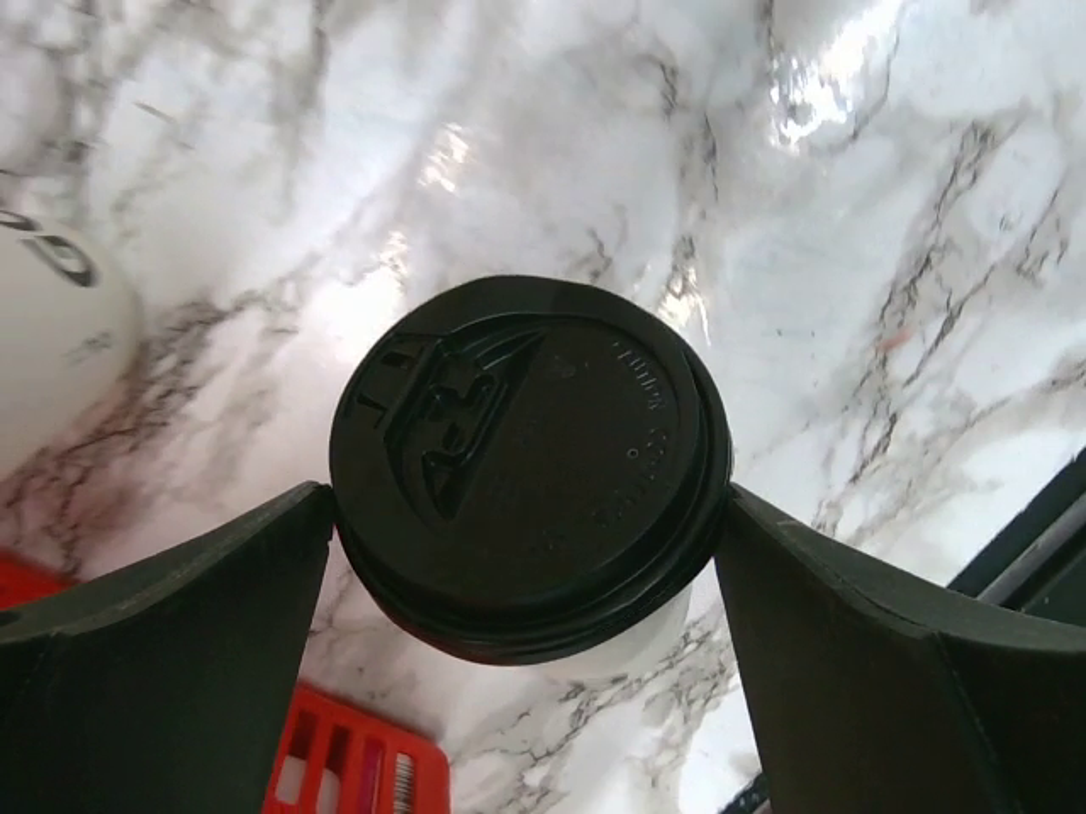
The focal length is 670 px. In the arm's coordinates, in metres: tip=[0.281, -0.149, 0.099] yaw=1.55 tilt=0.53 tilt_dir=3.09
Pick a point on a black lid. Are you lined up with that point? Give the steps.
Black lid: at (533, 450)
Where the gripper would land: (519, 498)
Gap right in the picture ~ 0.004 m
Gap up in the picture ~ 0.016 m
Picture right, in the arm's axes = (cos(yaw), sin(yaw)) = (cos(1.55), sin(1.55)) = (0.021, 1.000)
Picture up, in the arm's axes = (-sin(yaw), cos(yaw)) = (-1.000, 0.021)
Move = gap right * picture right + gap up * picture up = 0.004 * (0.021, 1.000) + 0.016 * (-1.000, 0.021) = (-0.016, 0.004) m
Target = tip + move = (0.281, -0.149) + (-0.016, 0.004) = (0.265, -0.145) m
Length of the move = sqrt((-0.016)**2 + 0.004**2) = 0.016 m
Lined up (within 0.02 m)? 0.016 < 0.02, so yes
